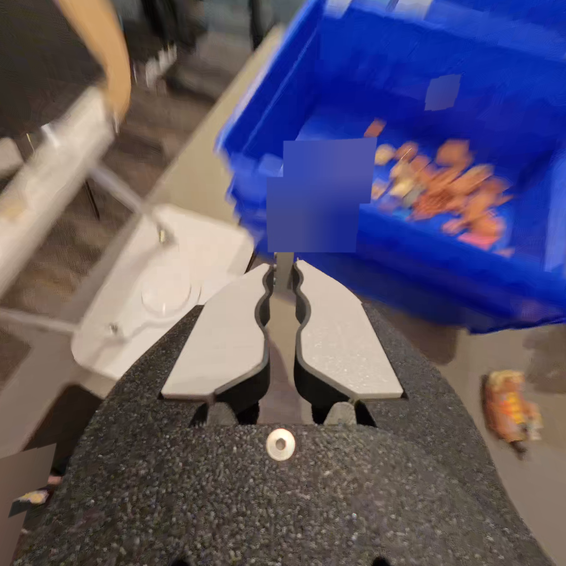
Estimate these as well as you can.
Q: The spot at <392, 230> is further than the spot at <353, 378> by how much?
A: 9.7 centimetres
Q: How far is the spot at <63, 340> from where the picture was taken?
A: 29.2 centimetres
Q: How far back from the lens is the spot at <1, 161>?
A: 15.1 centimetres
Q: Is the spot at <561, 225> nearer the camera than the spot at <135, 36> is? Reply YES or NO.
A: YES
